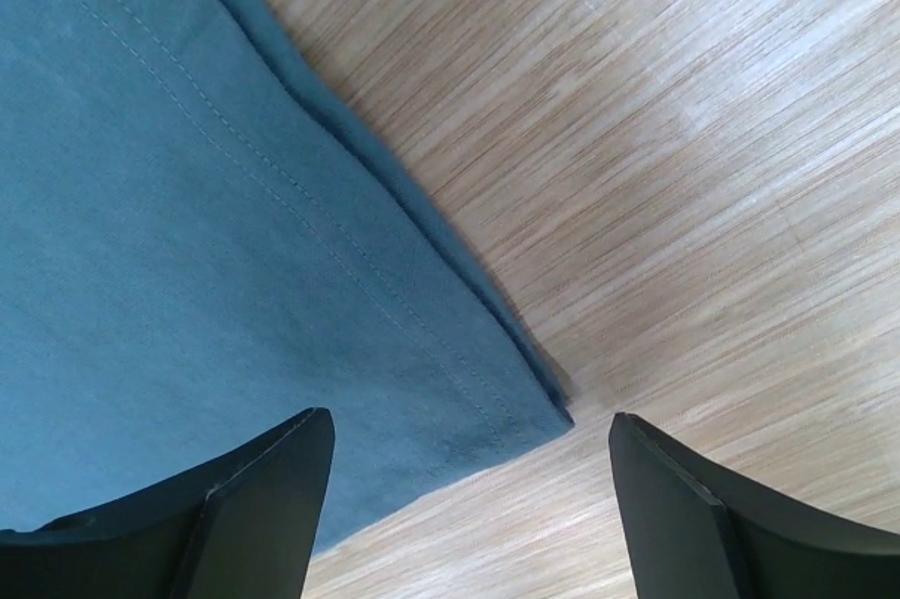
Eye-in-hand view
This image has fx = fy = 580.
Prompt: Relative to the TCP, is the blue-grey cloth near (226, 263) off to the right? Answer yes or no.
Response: no

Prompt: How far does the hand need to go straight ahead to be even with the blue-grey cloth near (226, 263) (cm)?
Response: 2.7cm

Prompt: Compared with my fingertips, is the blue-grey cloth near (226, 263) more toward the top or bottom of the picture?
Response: top

